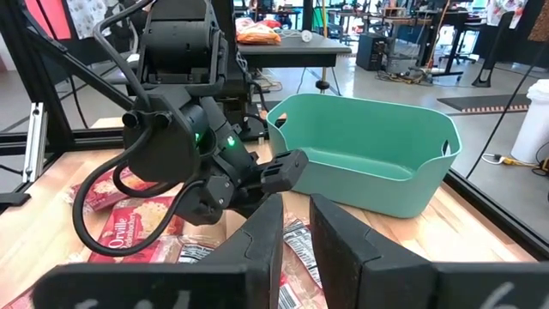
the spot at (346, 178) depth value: 38.9 cm
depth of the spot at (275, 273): 7.4 cm
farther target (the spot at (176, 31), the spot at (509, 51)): The spot at (509, 51)
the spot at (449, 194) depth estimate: 45.6 cm
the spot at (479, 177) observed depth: 190.9 cm
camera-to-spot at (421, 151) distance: 48.6 cm
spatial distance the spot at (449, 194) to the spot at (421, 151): 8.3 cm
